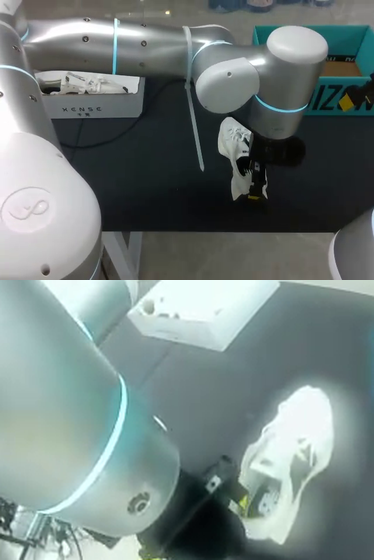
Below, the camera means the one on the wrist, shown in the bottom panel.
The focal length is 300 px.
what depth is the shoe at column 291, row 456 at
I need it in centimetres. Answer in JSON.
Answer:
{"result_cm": 41.2}
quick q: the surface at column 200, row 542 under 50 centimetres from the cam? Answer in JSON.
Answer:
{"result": true}
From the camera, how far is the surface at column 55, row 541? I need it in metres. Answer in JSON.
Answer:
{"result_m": 1.850}
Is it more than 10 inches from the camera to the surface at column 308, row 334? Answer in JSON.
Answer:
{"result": true}
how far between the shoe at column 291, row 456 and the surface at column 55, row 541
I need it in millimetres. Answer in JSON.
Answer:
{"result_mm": 1983}
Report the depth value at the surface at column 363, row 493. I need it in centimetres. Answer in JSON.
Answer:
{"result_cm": 40.1}
